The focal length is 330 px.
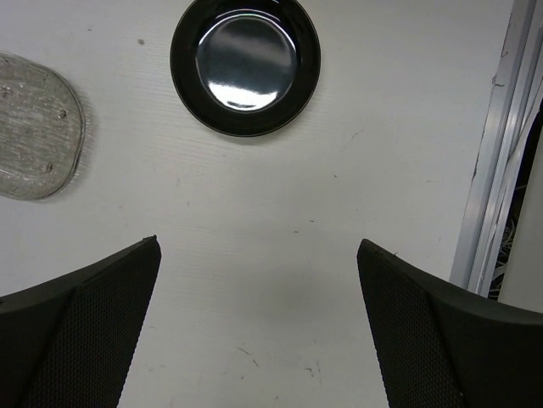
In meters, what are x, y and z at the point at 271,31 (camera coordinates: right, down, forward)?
(0.000, -0.180, 0.334)

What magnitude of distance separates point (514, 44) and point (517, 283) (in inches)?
10.93

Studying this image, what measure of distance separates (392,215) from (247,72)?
22.5 cm

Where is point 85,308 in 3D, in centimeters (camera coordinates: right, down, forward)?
(-5.1, 2.7, 9.1)

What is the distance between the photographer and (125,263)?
11.5 cm

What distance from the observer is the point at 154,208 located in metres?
0.380

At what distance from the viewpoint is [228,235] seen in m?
0.385

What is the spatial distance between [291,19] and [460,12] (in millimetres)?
184

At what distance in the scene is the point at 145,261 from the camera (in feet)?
0.435

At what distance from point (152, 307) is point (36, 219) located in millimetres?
167

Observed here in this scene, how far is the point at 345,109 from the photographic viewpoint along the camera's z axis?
14.34 inches

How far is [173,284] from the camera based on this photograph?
0.393 m

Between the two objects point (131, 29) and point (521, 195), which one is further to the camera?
point (521, 195)

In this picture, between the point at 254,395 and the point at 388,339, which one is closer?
the point at 388,339

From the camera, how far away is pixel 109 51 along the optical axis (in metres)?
0.354

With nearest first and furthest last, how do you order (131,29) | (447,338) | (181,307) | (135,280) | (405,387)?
(447,338), (405,387), (135,280), (131,29), (181,307)

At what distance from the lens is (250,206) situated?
1.246 ft
